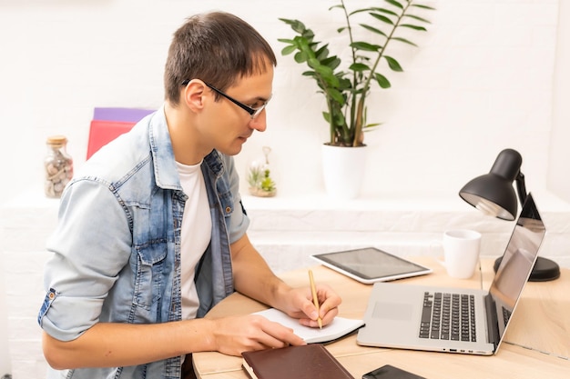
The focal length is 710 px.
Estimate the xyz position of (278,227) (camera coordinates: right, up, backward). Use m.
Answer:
(-0.03, -0.14, -2.65)

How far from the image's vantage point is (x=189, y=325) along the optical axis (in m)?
1.42

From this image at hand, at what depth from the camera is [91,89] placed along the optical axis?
110 inches

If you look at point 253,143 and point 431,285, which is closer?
point 431,285

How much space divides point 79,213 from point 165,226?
0.64 feet

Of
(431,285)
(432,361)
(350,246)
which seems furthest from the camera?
(350,246)

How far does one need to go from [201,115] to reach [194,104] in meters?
0.03

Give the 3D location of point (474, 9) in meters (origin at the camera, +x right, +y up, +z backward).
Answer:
(0.75, 0.71, -2.79)

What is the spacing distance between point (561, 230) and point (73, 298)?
1.95 m

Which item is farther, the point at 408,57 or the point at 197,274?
the point at 408,57

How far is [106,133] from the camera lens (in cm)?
265

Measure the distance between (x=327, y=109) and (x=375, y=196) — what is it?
0.40m

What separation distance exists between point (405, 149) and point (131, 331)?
5.78 ft

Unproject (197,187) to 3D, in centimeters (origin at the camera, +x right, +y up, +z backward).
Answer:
(-21, 0, -167)

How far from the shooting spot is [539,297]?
1716mm

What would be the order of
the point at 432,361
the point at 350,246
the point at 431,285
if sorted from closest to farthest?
1. the point at 432,361
2. the point at 431,285
3. the point at 350,246

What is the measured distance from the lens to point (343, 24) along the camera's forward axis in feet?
9.15

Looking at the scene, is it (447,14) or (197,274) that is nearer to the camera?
(197,274)

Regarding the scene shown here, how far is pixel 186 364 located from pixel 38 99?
1.52 m

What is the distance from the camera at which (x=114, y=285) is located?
4.81ft

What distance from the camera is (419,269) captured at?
1882 mm

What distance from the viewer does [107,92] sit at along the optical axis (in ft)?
9.18

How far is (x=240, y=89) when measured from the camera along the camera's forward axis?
4.85 feet
